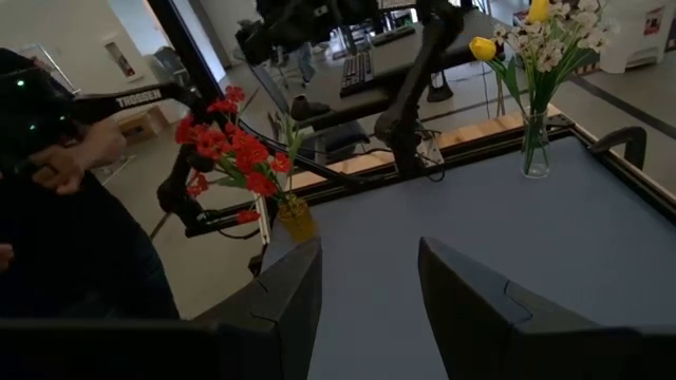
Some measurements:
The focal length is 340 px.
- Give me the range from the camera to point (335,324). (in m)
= 0.575
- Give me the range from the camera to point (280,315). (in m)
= 0.060
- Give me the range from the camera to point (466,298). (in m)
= 0.072
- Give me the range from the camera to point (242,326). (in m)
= 0.056
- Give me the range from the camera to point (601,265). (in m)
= 0.504
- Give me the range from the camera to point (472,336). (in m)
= 0.070
